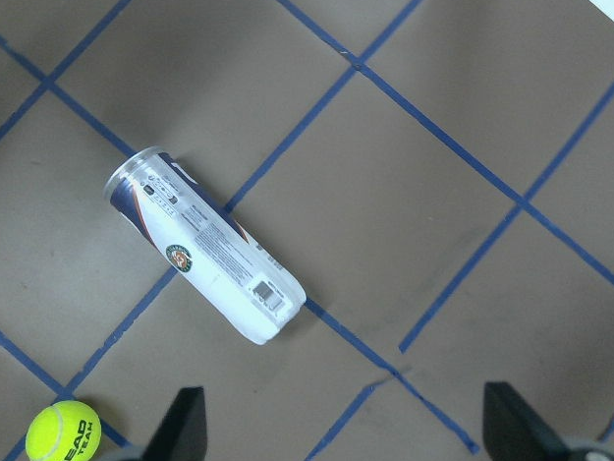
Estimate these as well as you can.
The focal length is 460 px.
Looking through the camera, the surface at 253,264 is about 43.4 cm away.
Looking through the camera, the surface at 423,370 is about 50.0 cm away.
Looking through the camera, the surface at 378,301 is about 50.1 cm away.
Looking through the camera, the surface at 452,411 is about 49.9 cm away.
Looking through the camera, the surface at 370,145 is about 50.7 cm away.
